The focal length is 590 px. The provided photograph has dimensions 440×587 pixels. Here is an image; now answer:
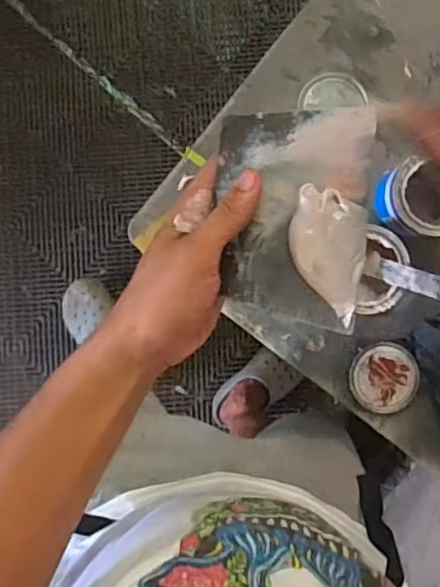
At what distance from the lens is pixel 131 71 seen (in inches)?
55.47

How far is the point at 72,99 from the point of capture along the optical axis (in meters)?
1.437

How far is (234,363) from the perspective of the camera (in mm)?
1437

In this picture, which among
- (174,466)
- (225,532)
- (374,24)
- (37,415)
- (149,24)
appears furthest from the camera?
(149,24)

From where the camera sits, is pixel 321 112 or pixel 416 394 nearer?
pixel 321 112

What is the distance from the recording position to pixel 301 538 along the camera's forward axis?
1.424 ft

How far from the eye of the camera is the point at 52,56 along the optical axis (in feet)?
4.692

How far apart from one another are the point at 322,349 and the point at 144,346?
495 millimetres

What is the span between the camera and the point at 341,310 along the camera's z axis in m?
0.377

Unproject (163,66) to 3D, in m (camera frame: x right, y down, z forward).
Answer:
(-0.138, -0.559, 1.408)

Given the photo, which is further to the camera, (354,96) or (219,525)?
(354,96)

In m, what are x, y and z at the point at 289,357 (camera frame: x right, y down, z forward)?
(0.098, 0.085, 0.826)

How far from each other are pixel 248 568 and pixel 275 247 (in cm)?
20.1

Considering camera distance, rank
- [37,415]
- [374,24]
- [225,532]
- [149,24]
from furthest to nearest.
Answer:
[149,24] → [374,24] → [225,532] → [37,415]

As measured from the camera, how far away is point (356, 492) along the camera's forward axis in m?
0.710

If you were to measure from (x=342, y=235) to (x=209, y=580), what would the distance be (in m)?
0.225

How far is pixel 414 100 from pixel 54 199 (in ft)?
3.123

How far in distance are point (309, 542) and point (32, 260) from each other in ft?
3.949

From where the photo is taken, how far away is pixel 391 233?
27.06 inches

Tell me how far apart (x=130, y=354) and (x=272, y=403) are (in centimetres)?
103.3

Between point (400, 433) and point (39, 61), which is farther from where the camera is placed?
point (39, 61)

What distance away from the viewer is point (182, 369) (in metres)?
1.465

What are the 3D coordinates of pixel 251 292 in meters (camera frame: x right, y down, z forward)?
(0.021, -0.002, 0.381)
